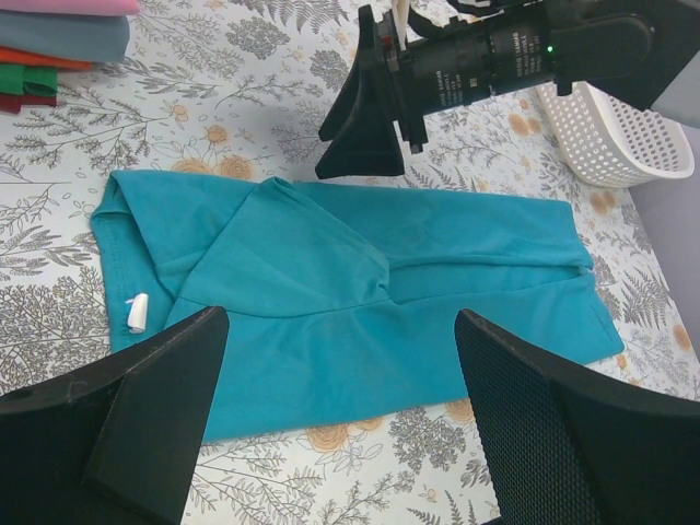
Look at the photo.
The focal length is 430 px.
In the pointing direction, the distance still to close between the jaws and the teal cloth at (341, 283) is 14.5 centimeters.
